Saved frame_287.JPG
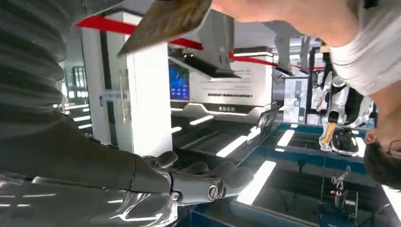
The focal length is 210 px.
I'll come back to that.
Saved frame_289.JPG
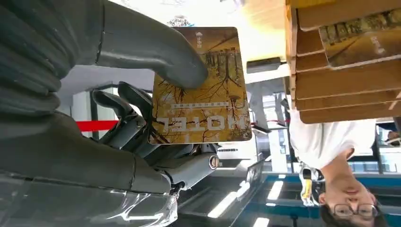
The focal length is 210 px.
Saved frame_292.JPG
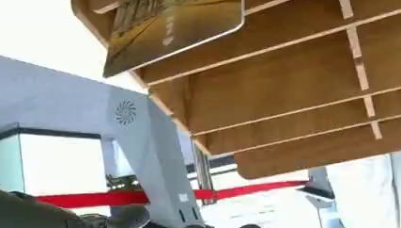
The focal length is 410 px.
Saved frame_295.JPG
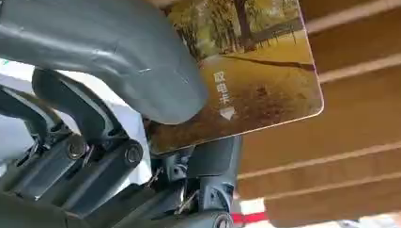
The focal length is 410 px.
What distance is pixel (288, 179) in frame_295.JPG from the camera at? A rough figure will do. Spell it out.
nine inches
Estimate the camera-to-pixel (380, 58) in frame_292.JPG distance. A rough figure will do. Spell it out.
eight inches
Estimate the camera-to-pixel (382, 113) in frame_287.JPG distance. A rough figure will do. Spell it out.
twenty-six inches
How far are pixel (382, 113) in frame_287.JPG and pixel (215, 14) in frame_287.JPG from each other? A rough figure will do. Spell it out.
thirty-eight inches
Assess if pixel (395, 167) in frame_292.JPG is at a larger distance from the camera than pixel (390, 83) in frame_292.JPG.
yes
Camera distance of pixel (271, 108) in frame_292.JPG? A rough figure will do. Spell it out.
nine inches
